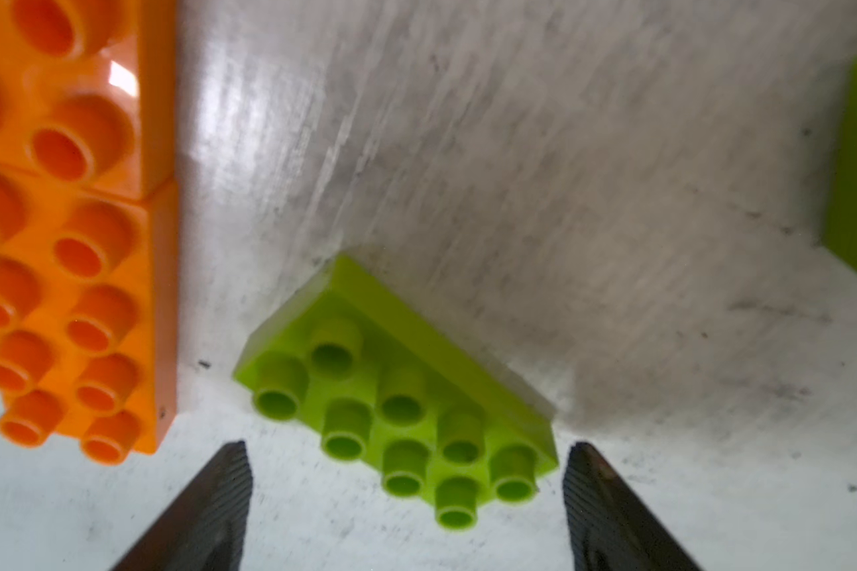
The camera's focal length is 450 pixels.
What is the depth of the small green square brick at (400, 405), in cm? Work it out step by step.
Real size: about 2.9 cm
Edge pixels: (356, 460), (452, 344)
Apparent size = sqrt((452 - 356)^2 + (460 - 344)^2) = 151 px
Distance = focal length * real size / apparent size = 450 * 2.9 / 151 = 8.6 cm
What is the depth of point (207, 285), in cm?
9.1
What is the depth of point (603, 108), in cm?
7.0
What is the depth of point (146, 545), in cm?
7.1
